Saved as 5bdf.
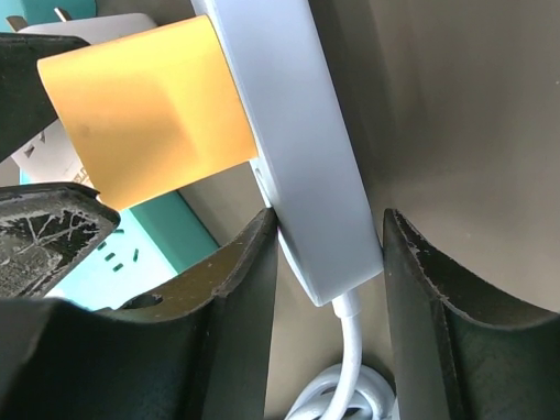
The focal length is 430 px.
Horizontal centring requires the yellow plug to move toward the right.
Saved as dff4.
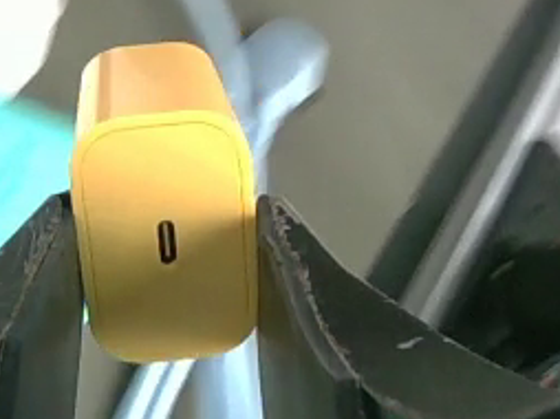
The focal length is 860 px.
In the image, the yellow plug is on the left.
